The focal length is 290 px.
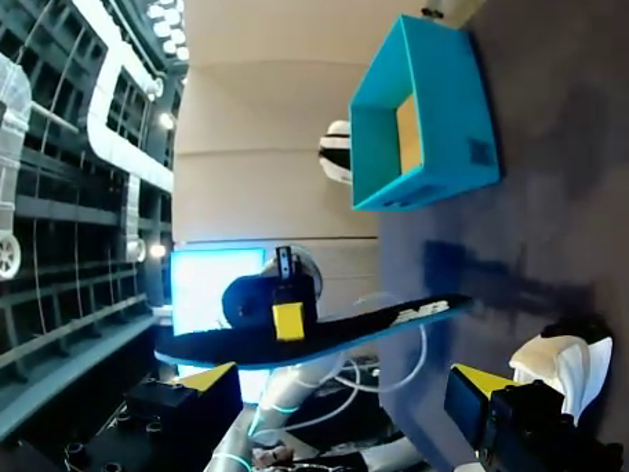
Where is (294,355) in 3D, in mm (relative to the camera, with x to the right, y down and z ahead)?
(-16, 87, 202)

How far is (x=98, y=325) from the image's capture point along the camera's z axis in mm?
4572

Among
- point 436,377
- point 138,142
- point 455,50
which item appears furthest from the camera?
point 138,142

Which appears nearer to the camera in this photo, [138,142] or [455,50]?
[455,50]

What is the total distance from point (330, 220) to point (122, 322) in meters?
5.69

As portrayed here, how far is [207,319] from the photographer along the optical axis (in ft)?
5.74

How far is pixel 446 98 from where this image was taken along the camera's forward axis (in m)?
0.37

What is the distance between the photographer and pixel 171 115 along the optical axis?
226.31 inches

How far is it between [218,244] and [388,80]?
168.6 cm

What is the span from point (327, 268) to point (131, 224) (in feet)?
16.79

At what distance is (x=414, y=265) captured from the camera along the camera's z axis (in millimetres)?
678

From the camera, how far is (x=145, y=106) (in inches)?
219.22

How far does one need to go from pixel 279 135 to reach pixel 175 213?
93.0 cm

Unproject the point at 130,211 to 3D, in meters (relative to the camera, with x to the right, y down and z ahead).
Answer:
(-3.876, -0.590, 5.214)

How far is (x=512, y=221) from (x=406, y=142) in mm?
412

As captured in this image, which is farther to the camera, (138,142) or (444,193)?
(138,142)

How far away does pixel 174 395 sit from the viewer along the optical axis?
7.2 centimetres

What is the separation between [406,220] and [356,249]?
142.4 centimetres

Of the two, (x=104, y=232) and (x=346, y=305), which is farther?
(x=104, y=232)

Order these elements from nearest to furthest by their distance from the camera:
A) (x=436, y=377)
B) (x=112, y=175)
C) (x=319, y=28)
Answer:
(x=436, y=377), (x=319, y=28), (x=112, y=175)

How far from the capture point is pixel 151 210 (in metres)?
6.02

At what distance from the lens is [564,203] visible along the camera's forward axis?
252mm

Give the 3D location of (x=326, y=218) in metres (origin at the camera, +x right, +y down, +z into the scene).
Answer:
(0.084, -0.125, 2.102)
